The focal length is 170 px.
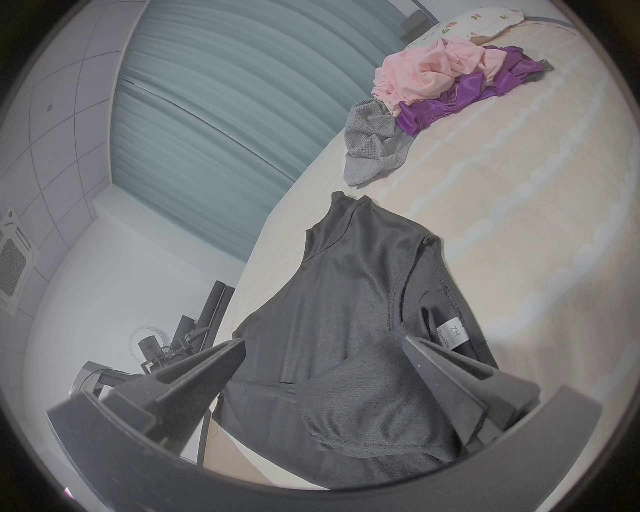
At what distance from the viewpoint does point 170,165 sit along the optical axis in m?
1.409

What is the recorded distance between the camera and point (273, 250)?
2.154 feet

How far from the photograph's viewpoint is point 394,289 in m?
0.152

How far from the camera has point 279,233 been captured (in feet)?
2.334

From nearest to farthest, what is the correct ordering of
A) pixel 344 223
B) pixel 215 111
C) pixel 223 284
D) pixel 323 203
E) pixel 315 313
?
pixel 315 313, pixel 344 223, pixel 323 203, pixel 215 111, pixel 223 284

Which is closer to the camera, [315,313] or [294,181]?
[315,313]

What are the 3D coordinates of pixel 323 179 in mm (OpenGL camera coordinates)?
(14, 278, -599)

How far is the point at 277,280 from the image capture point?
448mm

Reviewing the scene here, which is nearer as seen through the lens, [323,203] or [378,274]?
[378,274]

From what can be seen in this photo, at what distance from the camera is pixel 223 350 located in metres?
0.071

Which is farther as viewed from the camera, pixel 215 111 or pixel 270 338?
pixel 215 111

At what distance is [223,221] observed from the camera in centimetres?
202.1

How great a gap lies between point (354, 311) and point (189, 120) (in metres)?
2.037

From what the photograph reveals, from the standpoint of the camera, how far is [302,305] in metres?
0.276

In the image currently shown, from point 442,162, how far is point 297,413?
0.355 m

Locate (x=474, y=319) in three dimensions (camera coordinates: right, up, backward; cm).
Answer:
(10.8, -4.4, -9.1)

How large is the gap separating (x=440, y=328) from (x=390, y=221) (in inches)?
5.44

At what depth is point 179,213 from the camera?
6.268 ft

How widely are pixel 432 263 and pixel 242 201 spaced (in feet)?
6.602

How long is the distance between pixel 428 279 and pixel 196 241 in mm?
2766

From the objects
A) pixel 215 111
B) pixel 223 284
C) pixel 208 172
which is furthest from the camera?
pixel 223 284

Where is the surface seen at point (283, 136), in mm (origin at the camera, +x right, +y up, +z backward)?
(-307, 1012, -1264)

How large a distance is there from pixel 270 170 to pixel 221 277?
1.713 meters
